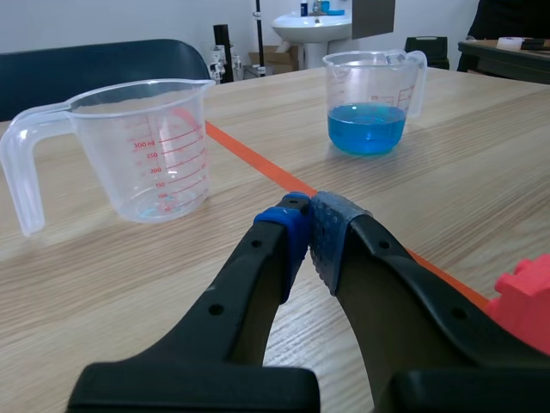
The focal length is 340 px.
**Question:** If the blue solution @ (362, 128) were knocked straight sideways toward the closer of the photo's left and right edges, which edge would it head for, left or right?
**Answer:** right

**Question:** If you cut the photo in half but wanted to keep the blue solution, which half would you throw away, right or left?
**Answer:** left

